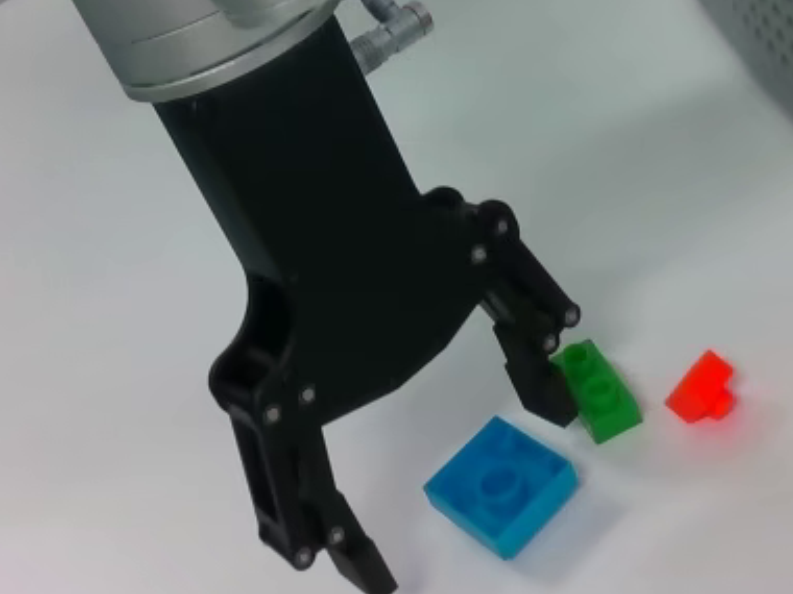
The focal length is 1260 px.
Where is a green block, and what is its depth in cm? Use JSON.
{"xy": [610, 411], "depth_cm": 37.1}
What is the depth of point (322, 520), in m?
0.320
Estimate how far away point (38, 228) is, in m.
0.570
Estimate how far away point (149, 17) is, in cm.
26.7
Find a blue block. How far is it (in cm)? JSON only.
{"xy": [508, 484], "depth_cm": 36.0}
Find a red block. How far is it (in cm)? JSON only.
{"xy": [702, 392], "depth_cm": 36.1}
